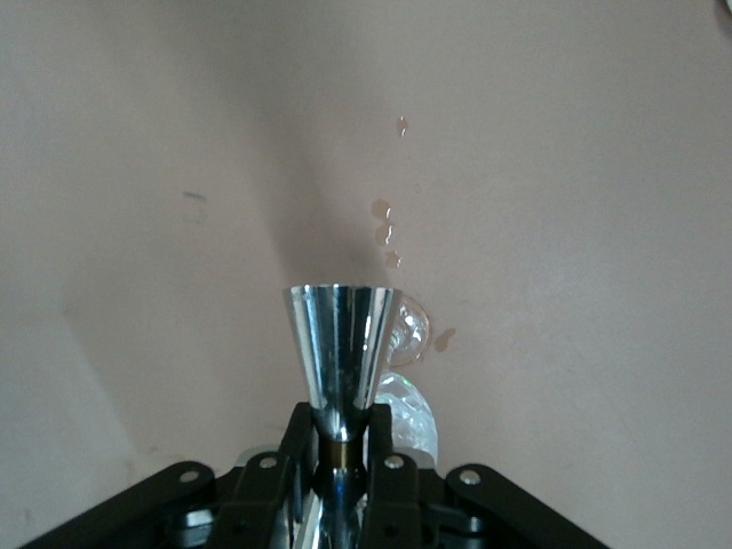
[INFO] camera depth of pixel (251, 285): 38.1 cm
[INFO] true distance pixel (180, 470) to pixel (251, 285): 27.8 cm
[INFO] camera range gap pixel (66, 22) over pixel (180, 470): 21.5 cm
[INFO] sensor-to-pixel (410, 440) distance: 36.3 cm
